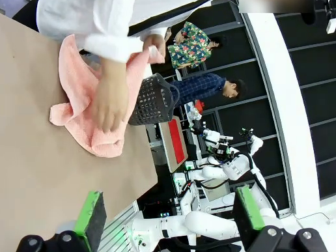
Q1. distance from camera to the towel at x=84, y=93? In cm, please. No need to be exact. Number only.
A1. 72

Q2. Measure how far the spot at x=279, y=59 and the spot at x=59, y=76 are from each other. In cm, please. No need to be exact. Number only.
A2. 457

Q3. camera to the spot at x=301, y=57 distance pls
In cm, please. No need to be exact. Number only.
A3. 414

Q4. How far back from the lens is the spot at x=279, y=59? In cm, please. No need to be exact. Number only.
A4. 425

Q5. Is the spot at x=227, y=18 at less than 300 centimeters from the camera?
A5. no

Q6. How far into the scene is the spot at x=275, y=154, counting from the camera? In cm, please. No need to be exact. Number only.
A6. 453

